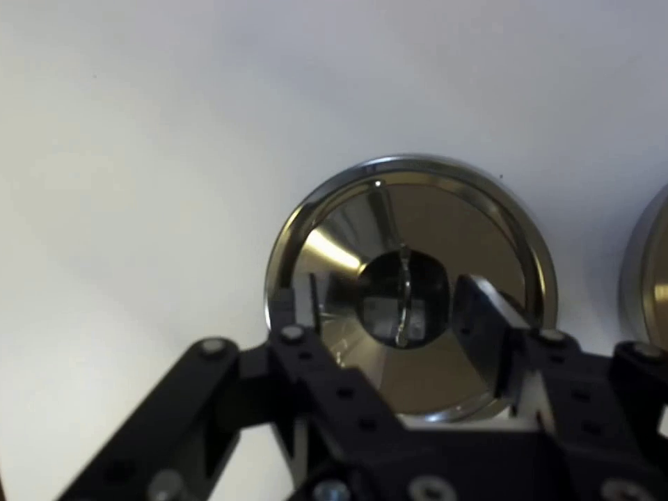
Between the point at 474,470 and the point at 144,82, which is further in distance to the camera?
the point at 144,82

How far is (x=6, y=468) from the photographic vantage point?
0.701 feet

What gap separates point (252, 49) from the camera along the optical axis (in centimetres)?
19.1

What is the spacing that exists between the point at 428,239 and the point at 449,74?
0.194 feet

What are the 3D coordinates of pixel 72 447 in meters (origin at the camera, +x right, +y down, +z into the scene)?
(-0.112, 0.084, 0.210)

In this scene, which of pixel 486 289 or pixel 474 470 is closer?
pixel 474 470

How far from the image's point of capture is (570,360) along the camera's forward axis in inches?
4.82

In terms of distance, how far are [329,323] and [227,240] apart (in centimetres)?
5.1

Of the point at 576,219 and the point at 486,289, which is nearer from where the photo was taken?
the point at 486,289

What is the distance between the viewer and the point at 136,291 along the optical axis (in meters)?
0.202

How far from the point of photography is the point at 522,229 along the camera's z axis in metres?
0.178

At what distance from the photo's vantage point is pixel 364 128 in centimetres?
18.9

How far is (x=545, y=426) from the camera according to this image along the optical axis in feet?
0.322

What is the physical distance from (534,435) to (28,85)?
0.217 metres

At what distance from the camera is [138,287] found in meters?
0.202

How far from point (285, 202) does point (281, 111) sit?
1.34 inches

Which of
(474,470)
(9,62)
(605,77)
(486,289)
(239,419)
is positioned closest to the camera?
(474,470)

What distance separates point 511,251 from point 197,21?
0.470 feet

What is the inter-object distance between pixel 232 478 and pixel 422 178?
13.7 centimetres

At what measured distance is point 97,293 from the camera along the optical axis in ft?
0.668

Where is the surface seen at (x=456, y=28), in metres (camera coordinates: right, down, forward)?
(0.043, -0.078, 0.184)

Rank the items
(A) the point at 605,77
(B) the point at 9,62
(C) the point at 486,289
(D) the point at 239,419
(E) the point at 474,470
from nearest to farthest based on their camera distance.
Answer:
(E) the point at 474,470
(D) the point at 239,419
(C) the point at 486,289
(A) the point at 605,77
(B) the point at 9,62

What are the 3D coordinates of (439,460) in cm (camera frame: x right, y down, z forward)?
(1.6, 3.2, 8.0)
